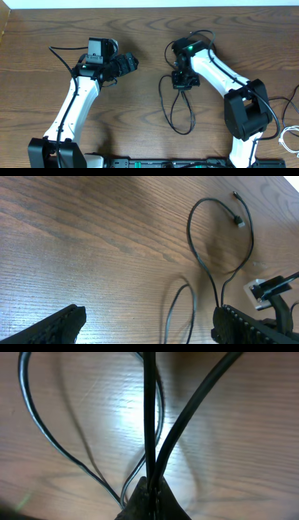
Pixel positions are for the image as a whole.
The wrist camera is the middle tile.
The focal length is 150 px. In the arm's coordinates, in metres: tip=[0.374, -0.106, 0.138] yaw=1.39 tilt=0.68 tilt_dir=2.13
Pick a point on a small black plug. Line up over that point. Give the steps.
Small black plug: pixel (239, 221)
Going straight down, the gripper lands at: (98, 280)
Offset right in the image ≈ 0.336 m
Offset up in the image ≈ 0.126 m
Image right, in the arm's axes = (cos(yaw), sin(yaw)) = (cos(1.39), sin(1.39)) = (0.180, 0.984)
Image up, in the arm's axes = (-sin(yaw), cos(yaw)) = (-0.984, 0.180)
Move = offset right * image right + offset up * image up = 0.336 * (0.180, 0.984) + 0.126 * (-0.984, 0.180) = (-0.064, 0.353) m
Target = tip + move = (0.374, -0.106) + (-0.064, 0.353) = (0.310, 0.247) m
Distance to move = sqrt((-0.064)^2 + 0.353^2) = 0.359 m
Lined up to begin with (within 0.02 m)? 0.359 >= 0.02, so no
